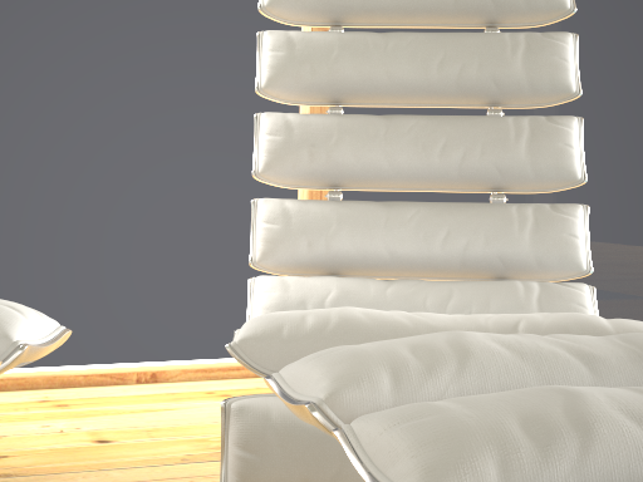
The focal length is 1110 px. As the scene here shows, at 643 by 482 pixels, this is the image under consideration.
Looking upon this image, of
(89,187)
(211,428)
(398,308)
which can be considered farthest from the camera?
(89,187)

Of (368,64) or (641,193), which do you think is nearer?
(368,64)

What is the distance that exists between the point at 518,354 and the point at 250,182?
2.18 meters

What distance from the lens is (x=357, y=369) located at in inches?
33.3

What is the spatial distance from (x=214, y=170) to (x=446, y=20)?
1086 mm

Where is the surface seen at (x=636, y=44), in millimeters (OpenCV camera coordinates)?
(975, -614, 3560)

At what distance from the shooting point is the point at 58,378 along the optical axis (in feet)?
9.22

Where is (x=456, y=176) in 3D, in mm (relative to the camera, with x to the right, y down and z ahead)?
(228, -111, 1925)

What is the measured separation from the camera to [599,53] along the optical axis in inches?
138

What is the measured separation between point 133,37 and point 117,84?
133 mm

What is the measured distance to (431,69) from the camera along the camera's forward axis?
195cm

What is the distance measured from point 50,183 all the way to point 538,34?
1354 mm

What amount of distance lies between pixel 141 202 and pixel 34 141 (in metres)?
0.32

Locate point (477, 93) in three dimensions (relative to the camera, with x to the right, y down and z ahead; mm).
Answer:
(271, -259, 1975)

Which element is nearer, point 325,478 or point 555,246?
point 325,478

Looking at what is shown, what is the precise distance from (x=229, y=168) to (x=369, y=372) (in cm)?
219

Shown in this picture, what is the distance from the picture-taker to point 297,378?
2.90 ft

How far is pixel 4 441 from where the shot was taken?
2253 mm

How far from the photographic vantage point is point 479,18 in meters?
2.04

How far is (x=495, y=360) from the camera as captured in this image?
880 mm

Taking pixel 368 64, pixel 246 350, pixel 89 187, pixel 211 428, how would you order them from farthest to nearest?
pixel 89 187 → pixel 211 428 → pixel 368 64 → pixel 246 350

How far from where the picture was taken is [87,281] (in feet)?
9.34

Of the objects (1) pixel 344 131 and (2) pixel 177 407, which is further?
(2) pixel 177 407
